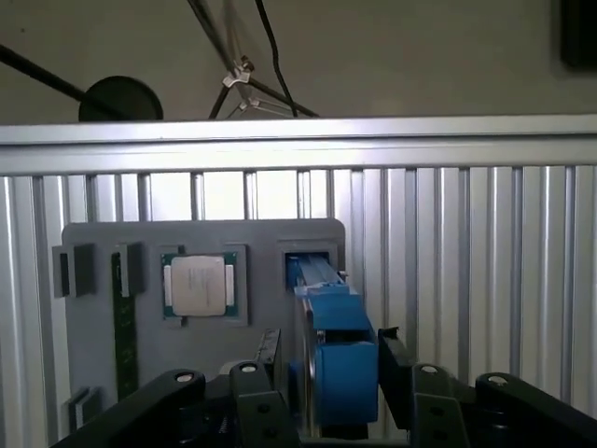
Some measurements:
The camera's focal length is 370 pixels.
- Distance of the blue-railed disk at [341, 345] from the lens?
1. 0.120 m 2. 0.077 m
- 1
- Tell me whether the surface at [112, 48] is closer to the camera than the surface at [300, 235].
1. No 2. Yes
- 1
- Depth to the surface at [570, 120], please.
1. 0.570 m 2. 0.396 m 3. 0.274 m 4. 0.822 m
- 3
